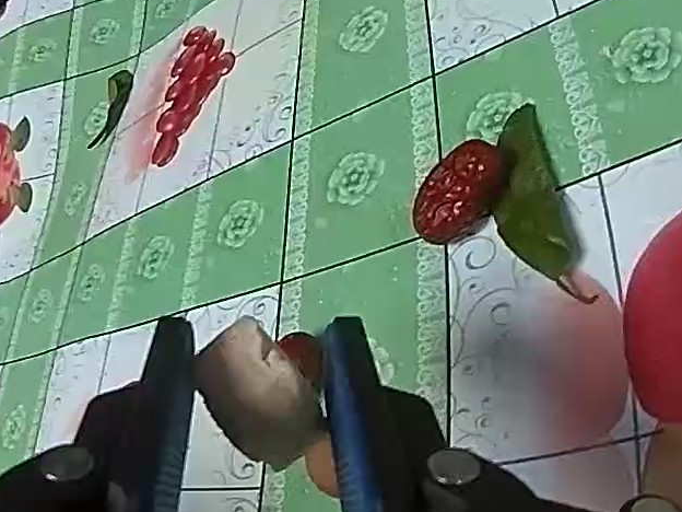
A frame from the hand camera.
Q1. I'd like the distance from the camera to the green leaf near (x=531, y=207). A rough figure will do. Reply in plain English.
A1. It's roughly 0.16 metres from the lens.

Q2. Tell me the width of the red slice near (x=453, y=202) in the real world. A rough figure will do. Reply in plain English.
A2. I'd say 0.02 metres.

Q3. Estimate the camera's range to the red slice near (x=453, y=202). A rough figure will do. Reply in plain English.
A3. Maybe 0.17 metres.

Q4. Work out how long the red slice near (x=453, y=202) is. A rough figure will do. Reply in plain English.
A4. 0.03 metres, roughly.

